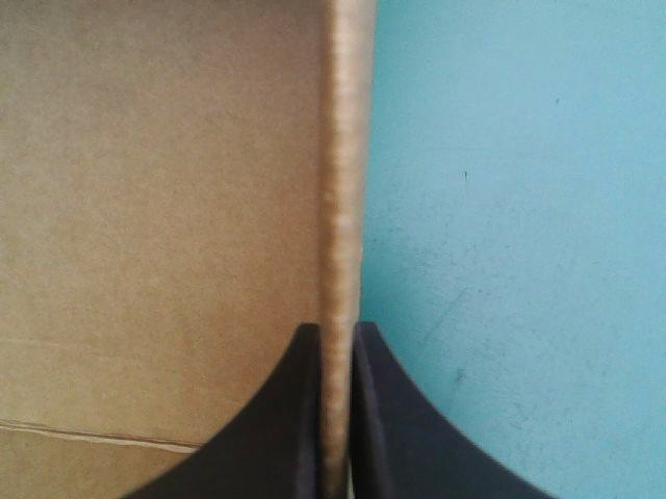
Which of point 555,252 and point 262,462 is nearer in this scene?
point 262,462

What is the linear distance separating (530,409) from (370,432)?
0.298 meters

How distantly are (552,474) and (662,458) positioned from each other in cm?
6.6

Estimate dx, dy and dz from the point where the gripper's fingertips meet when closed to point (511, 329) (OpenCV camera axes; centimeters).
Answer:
(12.0, 3.8, 22.8)

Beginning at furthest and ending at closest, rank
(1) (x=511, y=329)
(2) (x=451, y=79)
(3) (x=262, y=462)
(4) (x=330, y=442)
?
(2) (x=451, y=79) > (1) (x=511, y=329) > (4) (x=330, y=442) > (3) (x=262, y=462)

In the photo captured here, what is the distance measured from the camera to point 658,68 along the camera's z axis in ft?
1.248

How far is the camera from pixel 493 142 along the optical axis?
387 millimetres

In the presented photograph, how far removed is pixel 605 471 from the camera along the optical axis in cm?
31.8

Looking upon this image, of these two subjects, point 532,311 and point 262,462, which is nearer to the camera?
point 262,462

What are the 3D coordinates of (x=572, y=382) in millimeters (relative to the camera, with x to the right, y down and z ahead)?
(155, 101, 335)

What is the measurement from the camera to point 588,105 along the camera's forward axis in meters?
0.382

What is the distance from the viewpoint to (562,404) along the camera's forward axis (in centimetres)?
33.2

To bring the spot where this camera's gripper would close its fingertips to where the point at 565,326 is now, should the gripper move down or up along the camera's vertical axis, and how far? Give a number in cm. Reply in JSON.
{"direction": "down", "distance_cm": 3.5}

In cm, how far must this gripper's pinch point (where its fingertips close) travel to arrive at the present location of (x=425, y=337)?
24.8

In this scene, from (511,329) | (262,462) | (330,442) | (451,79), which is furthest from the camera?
(451,79)

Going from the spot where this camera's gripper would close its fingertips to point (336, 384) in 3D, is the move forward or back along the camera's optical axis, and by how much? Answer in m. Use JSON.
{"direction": "back", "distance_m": 0.025}

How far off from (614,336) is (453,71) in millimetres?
225

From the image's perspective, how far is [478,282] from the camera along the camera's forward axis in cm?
36.2

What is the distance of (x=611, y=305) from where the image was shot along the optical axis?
34.3cm

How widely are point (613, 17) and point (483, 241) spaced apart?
204 millimetres

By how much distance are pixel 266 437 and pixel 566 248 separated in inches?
13.10

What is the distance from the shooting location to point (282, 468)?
0.214ft

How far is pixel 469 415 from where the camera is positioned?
0.339m

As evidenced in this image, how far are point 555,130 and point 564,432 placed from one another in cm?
20.9

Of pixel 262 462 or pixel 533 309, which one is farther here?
pixel 533 309

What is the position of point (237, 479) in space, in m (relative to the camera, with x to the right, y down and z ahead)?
(-0.011, 0.030, 0.062)

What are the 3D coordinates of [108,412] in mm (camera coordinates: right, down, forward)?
(-77, 64, 178)
